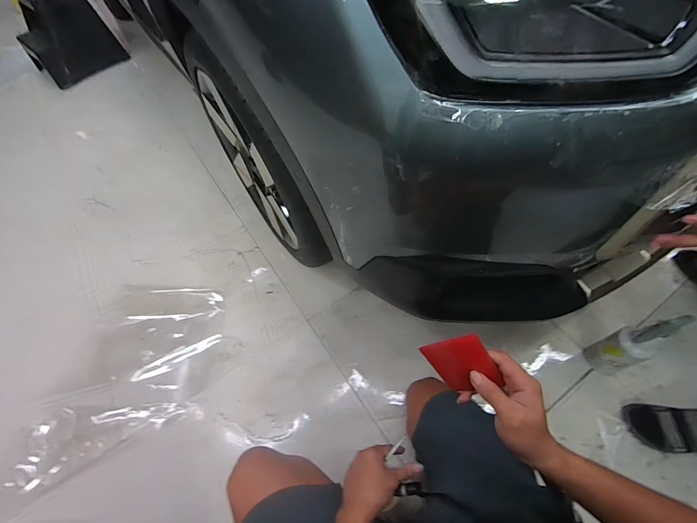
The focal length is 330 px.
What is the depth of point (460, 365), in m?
0.417
